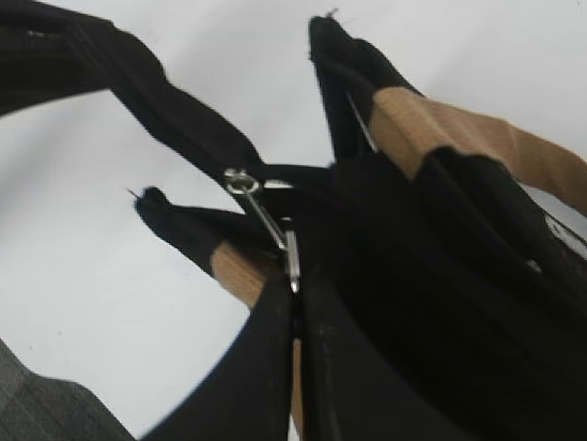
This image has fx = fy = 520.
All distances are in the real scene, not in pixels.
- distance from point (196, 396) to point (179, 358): 0.293m
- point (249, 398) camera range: 0.074m
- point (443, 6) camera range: 0.347m
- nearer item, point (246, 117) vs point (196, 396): point (196, 396)
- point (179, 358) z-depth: 0.354m
